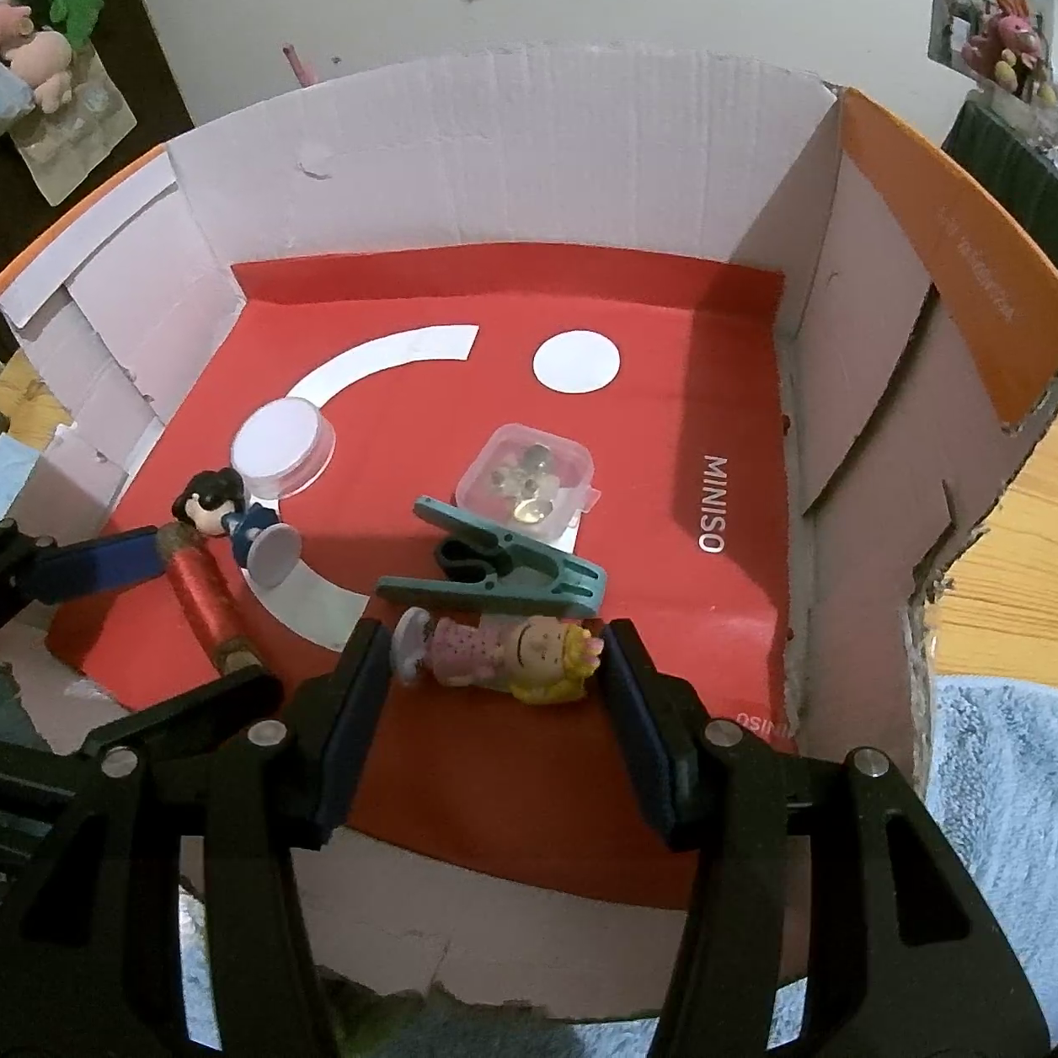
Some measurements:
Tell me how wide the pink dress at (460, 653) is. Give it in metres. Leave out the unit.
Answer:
0.018
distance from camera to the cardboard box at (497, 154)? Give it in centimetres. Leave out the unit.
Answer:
15.9
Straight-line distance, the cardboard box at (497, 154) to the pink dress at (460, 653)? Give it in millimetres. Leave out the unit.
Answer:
166
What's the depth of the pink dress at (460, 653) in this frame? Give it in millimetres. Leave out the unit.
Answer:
121
